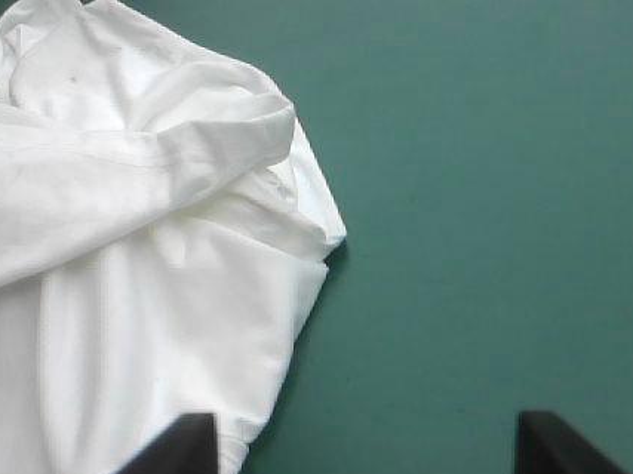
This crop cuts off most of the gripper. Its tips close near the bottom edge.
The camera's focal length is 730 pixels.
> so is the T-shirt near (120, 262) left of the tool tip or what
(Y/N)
Y
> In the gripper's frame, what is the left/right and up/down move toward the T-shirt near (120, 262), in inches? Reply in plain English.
Shift 5.3 in left and 2.7 in down.
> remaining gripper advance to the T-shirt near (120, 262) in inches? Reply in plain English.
11.2 in along the approach axis.
